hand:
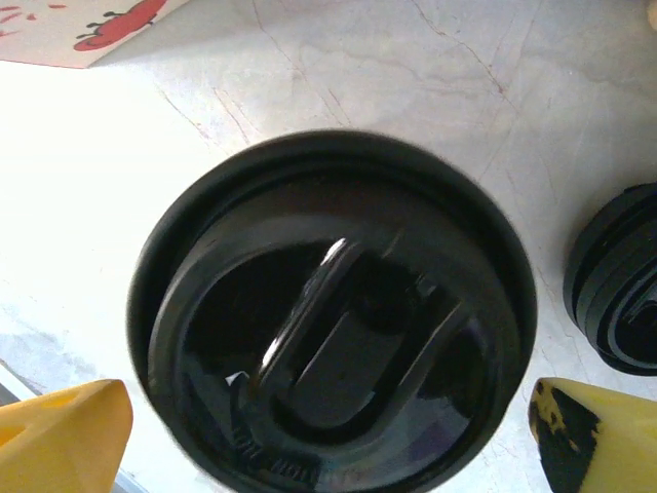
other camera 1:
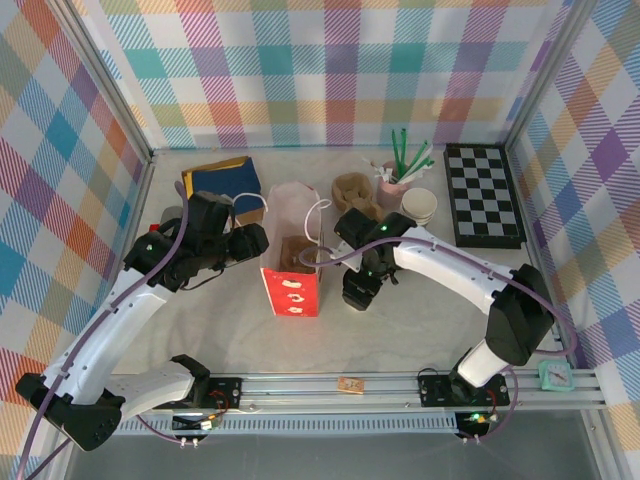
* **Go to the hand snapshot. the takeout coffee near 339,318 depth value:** 8.4 centimeters.
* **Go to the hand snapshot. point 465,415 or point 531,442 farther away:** Point 531,442.
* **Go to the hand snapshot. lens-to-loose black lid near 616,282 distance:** 16.0 centimeters.
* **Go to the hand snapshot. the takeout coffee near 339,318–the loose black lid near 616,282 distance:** 13.7 centimeters.
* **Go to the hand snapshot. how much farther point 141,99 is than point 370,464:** 7.8 centimeters.
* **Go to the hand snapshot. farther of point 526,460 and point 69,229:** Point 526,460.
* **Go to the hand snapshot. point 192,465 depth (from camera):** 23.9 centimeters.
